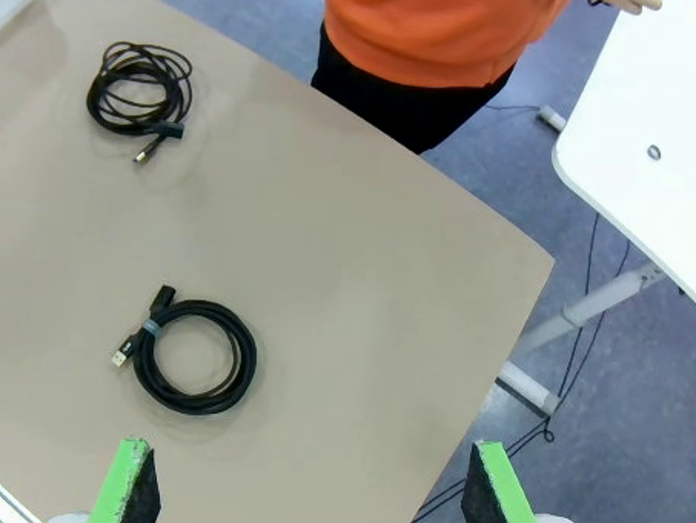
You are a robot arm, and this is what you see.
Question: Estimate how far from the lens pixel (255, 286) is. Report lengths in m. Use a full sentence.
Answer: From the lens, pixel (255, 286) is about 0.589 m away.

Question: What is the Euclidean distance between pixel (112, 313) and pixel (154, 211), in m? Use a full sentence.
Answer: Measured in 3D, the distance from pixel (112, 313) to pixel (154, 211) is 0.126 m.

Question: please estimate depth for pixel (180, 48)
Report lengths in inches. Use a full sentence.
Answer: Along the camera's viewing axis, pixel (180, 48) is 27.4 in out.

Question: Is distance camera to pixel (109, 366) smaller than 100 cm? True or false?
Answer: True

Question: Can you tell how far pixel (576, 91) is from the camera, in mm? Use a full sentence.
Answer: The estimated depth of pixel (576, 91) from the camera is 2152 mm.

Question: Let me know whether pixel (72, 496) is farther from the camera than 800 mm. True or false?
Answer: False

